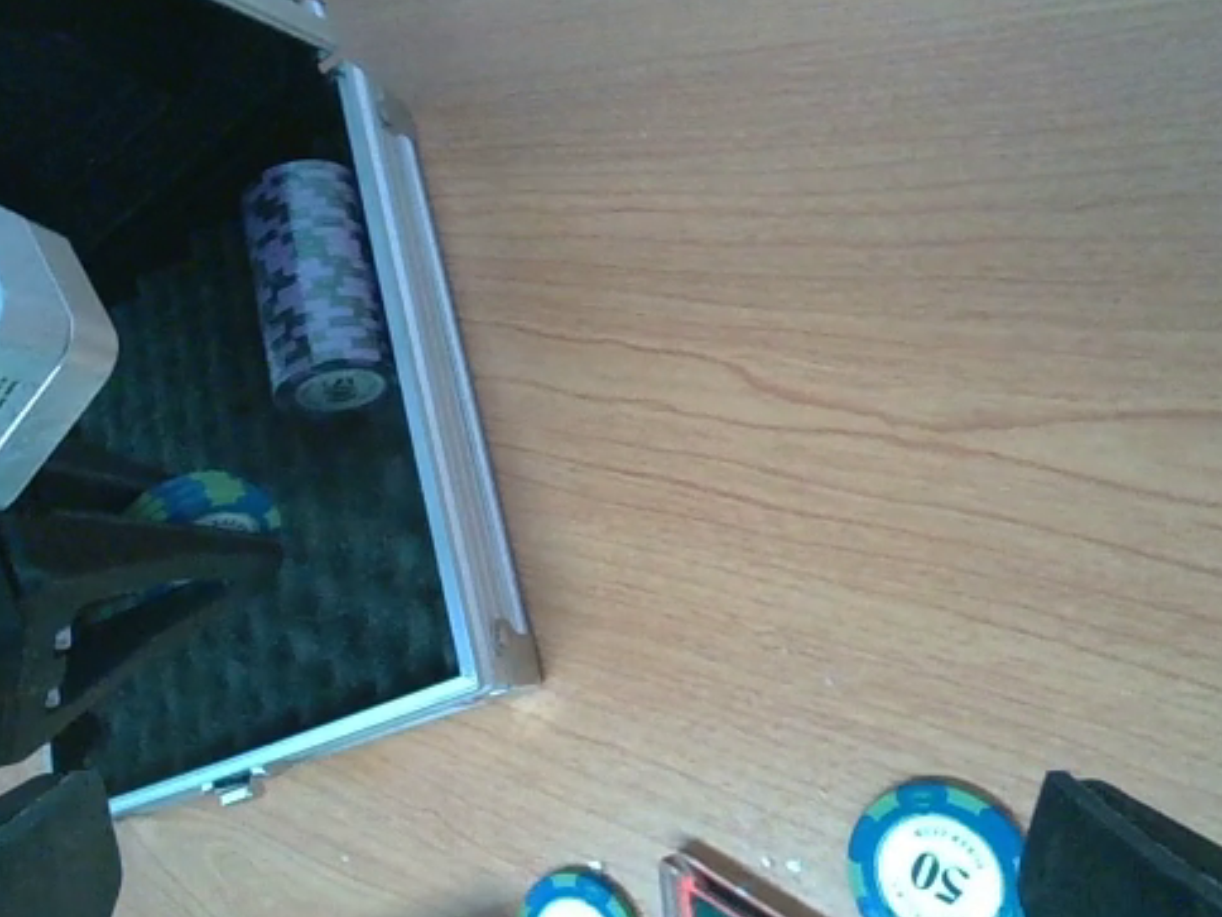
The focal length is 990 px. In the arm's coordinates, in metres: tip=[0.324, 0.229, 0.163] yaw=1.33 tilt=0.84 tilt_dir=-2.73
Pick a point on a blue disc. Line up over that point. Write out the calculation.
Blue disc: at (935, 855)
Where the gripper would land: (953, 738)
Gap right in the image ≈ -0.004 m
Gap up in the image ≈ -0.025 m
Image right, in the arm's axes = (cos(yaw), sin(yaw)) = (cos(1.33), sin(1.33)) = (0.238, 0.971)
Image up, in the arm's axes = (-sin(yaw), cos(yaw)) = (-0.971, 0.238)
Move = gap right * image right + gap up * image up = -0.004 * (0.238, 0.971) + (-0.025) * (-0.971, 0.238) = (0.023, -0.010) m
Target = tip + move = (0.324, 0.229) + (0.023, -0.010) = (0.347, 0.219) m
Length of the move = sqrt(0.023^2 + (-0.010)^2) = 0.025 m
Lined up before the move (within 0.02 m)? 0.025 >= 0.02, so no
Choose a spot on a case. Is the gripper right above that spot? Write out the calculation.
Case: at (92, 54)
Where the gripper would land: (953, 738)
Gap right in the image ≈ -0.215 m
Gap up in the image ≈ 0.195 m
Image right, in the arm's axes = (cos(yaw), sin(yaw)) = (cos(1.33), sin(1.33)) = (0.238, 0.971)
Image up, in the arm's axes = (-sin(yaw), cos(yaw)) = (-0.971, 0.238)
Move = gap right * image right + gap up * image up = -0.215 * (0.238, 0.971) + 0.195 * (-0.971, 0.238) = (-0.241, -0.162) m
Target = tip + move = (0.324, 0.229) + (-0.241, -0.162) = (0.083, 0.067) m
Length of the move = sqrt((-0.241)^2 + (-0.162)^2) = 0.290 m
Lined up (within 0.02 m)? 0.290 >= 0.02, so no
